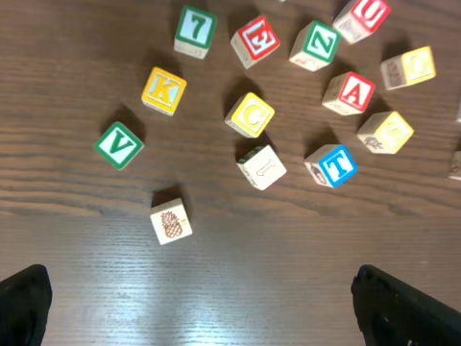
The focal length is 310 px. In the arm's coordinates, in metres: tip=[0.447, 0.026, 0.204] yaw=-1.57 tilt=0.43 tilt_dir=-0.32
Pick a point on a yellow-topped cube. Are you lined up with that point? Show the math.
Yellow-topped cube: at (165, 86)
Spot straight below the gripper: (167, 197)
Offset right in the picture ≈ -0.004 m
Offset up in the picture ≈ 0.098 m
Picture right, in the arm's axes = (cos(yaw), sin(yaw)) = (cos(-1.57), sin(-1.57)) = (0.001, -1.000)
Picture up, in the arm's axes = (-sin(yaw), cos(yaw)) = (1.000, 0.001)
Move = offset right * picture right + offset up * picture up = -0.004 * (0.001, -1.000) + 0.098 * (1.000, 0.001) = (0.098, 0.004) m
Target = tip + move = (0.447, 0.026) + (0.098, 0.004) = (0.545, 0.030) m
Length of the move = sqrt(0.098^2 + 0.004^2) = 0.098 m
Lined up (within 0.02 m)? 0.098 >= 0.02, so no
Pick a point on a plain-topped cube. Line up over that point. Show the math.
Plain-topped cube: at (261, 167)
Spot straight below the gripper: (167, 197)
Offset right in the picture ≈ 0.082 m
Offset up in the picture ≈ 0.030 m
Picture right, in the arm's axes = (cos(yaw), sin(yaw)) = (cos(-1.57), sin(-1.57)) = (0.001, -1.000)
Picture up, in the arm's axes = (-sin(yaw), cos(yaw)) = (1.000, 0.001)
Move = offset right * picture right + offset up * picture up = 0.082 * (0.001, -1.000) + 0.030 * (1.000, 0.001) = (0.030, -0.082) m
Target = tip + move = (0.447, 0.026) + (0.030, -0.082) = (0.477, -0.056) m
Length of the move = sqrt(0.030^2 + (-0.082)^2) = 0.087 m
Lined up before the move (within 0.02 m)? 0.087 >= 0.02, so no
